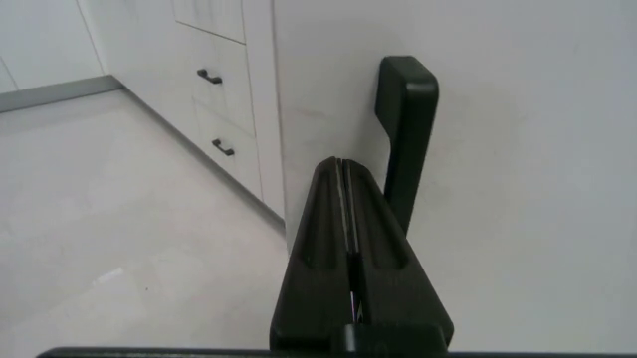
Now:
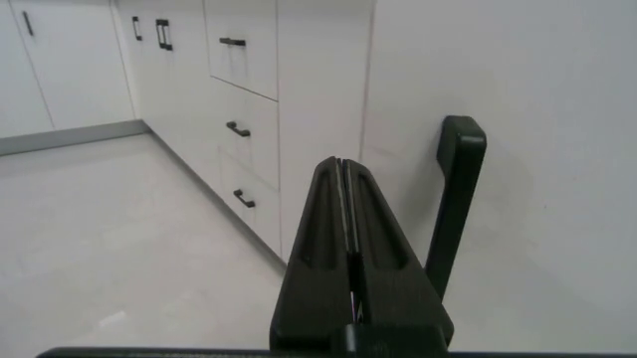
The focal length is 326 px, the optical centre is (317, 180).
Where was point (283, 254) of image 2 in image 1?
[264, 198]
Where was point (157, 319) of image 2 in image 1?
[150, 265]
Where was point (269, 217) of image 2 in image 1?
[248, 163]
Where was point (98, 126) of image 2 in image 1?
[65, 84]
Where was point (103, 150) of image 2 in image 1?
[74, 110]
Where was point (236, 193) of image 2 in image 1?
[214, 143]
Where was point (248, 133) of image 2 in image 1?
[219, 80]
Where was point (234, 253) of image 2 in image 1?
[219, 201]
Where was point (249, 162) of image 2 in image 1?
[224, 110]
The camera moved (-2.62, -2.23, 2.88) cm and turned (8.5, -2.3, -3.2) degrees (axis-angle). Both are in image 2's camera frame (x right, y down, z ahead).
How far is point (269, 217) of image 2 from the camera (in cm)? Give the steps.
Match in image 1: (248, 163)
Lens distortion: small
With the camera's turn undone = (248, 163) rotated by (-8.5, 2.3, 3.2) degrees = (261, 208)
Shift in y = 208 - 217 = -9 px, too small to triangulate
Depth by eye: about 88.0 cm
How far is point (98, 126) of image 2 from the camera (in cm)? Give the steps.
Match in image 1: (65, 84)
Lens distortion: small
With the camera's turn undone = (65, 84) rotated by (-8.5, 2.3, 3.2) degrees = (97, 124)
Shift in y = 124 - 126 = -2 px, too small to triangulate
Depth by eye: about 195.5 cm
